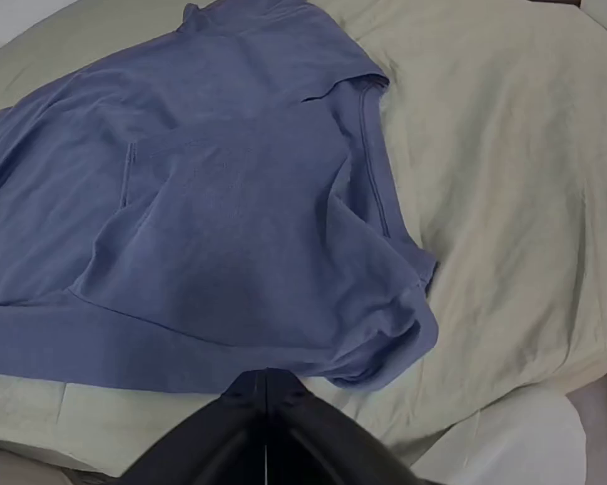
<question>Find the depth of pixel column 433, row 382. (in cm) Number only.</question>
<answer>18</answer>
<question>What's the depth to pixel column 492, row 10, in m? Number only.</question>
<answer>0.37</answer>
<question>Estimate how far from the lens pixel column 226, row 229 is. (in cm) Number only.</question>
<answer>23</answer>
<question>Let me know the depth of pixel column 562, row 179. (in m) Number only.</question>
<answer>0.23</answer>
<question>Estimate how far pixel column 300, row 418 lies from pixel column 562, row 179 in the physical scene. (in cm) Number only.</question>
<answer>26</answer>
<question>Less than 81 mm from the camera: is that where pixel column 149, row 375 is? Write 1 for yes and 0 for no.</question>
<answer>0</answer>
